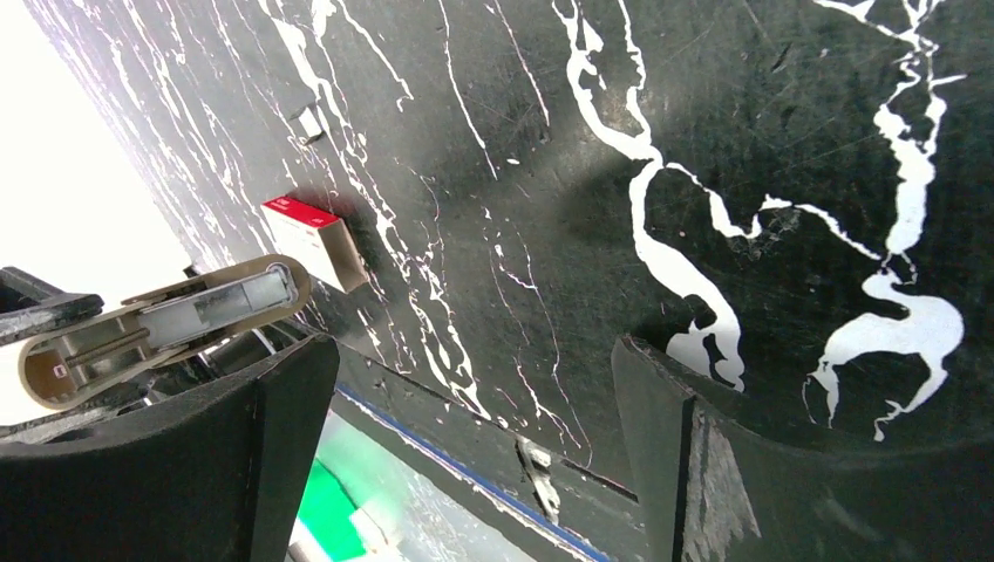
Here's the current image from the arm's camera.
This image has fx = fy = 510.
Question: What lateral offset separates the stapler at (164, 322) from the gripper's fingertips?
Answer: Just about 111 millimetres left.

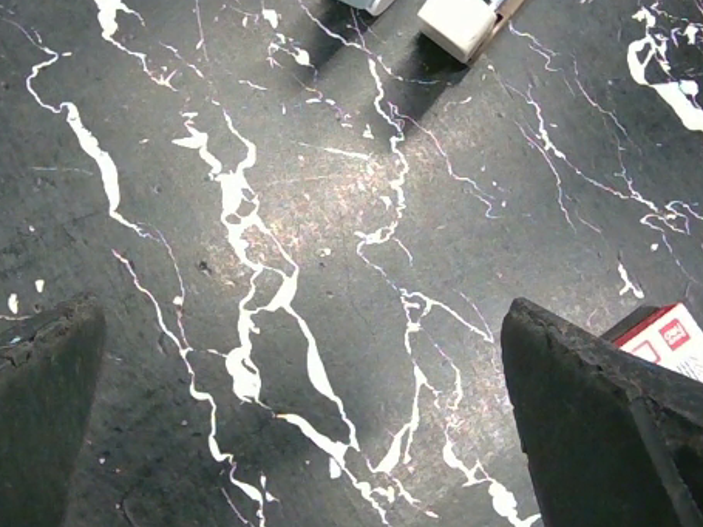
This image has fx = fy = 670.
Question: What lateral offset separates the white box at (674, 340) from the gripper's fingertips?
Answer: Just about 141 millimetres right.

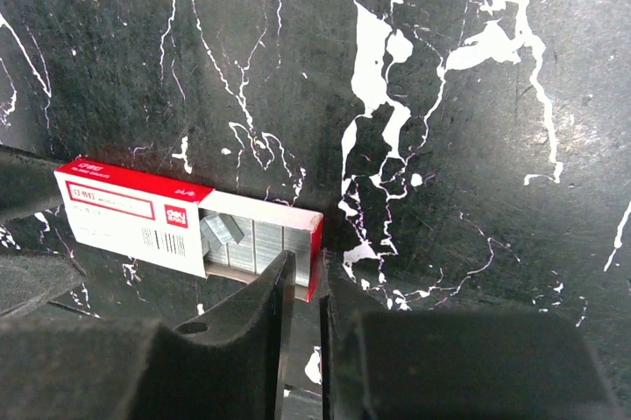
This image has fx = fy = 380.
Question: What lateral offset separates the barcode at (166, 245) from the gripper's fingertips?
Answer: Just about 59 millimetres left.

